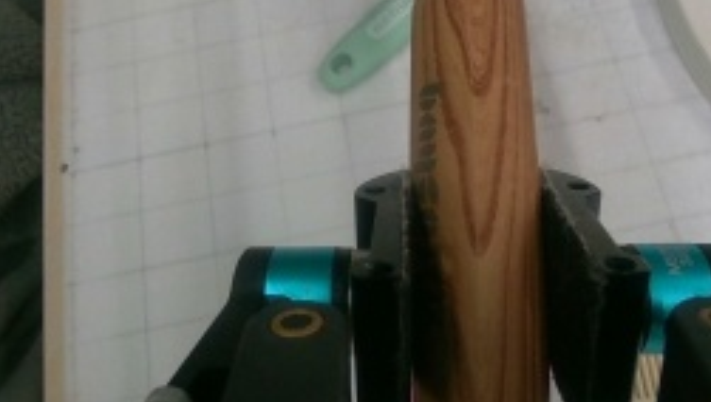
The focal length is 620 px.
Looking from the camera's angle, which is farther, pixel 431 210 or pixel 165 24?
pixel 165 24

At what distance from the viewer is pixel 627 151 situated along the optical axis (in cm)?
19.2

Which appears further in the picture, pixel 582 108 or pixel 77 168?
pixel 77 168

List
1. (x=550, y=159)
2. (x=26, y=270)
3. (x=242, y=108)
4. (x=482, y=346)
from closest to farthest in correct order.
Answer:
(x=482, y=346)
(x=550, y=159)
(x=242, y=108)
(x=26, y=270)

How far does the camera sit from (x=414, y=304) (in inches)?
3.17

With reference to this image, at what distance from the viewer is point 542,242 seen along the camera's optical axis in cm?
7.9

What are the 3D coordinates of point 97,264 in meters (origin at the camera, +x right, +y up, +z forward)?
(-0.083, -0.021, 0.207)

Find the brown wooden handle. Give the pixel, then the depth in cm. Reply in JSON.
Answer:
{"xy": [477, 213], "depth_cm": 7.6}

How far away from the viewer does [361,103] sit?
21.2 cm

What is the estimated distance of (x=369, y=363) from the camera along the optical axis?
7.1 cm

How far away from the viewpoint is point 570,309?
71 mm

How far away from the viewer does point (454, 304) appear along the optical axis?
74mm

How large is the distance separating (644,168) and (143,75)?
176 mm

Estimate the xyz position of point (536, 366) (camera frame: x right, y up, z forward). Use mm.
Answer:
(22, -20, 72)

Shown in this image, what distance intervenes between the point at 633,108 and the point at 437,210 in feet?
0.48

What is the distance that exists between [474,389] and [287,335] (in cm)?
2.3

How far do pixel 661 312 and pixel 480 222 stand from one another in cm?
2.4

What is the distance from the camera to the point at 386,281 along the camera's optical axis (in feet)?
0.22
